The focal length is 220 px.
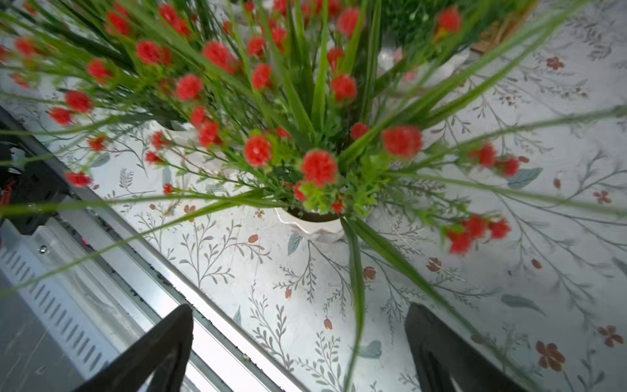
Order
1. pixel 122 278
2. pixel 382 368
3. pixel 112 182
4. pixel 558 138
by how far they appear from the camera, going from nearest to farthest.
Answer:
pixel 382 368
pixel 558 138
pixel 122 278
pixel 112 182

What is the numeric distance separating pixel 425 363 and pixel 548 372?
0.18 meters

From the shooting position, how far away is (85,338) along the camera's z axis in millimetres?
230

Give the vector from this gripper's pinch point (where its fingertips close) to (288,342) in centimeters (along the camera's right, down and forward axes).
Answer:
(-1.6, 7.9, 11.1)

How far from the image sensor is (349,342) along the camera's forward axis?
0.648 ft

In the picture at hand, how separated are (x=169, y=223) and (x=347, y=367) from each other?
22.9cm

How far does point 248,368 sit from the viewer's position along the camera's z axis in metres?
0.20

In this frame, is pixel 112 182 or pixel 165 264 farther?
pixel 112 182

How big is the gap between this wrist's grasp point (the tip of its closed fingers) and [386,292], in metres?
0.14

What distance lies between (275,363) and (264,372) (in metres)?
0.01

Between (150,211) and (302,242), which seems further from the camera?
(150,211)

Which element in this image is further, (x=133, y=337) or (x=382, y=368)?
(x=133, y=337)

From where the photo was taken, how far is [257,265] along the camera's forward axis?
0.742 feet

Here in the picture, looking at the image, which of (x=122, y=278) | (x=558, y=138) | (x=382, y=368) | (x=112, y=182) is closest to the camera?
(x=382, y=368)

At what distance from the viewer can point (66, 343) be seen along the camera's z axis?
0.23 meters

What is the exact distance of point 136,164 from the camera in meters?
0.28

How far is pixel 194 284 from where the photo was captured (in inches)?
9.15

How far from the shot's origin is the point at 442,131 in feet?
0.75

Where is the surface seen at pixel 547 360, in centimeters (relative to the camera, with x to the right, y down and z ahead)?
(19.2, 12.3, 17.4)

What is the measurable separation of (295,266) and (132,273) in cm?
18.3

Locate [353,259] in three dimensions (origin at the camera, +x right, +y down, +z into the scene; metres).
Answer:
(0.046, 0.058, 0.209)

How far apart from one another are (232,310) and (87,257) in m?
0.19

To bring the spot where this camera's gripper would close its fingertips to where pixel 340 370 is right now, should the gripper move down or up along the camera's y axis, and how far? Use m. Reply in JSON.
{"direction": "down", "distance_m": 0.096}

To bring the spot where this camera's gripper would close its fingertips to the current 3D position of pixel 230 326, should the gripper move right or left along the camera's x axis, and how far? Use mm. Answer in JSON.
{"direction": "left", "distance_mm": 75}

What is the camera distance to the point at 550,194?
0.662 ft

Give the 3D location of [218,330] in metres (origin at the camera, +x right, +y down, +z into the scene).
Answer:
(-0.085, 0.126, 0.217)

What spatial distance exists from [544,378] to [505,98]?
0.23 m
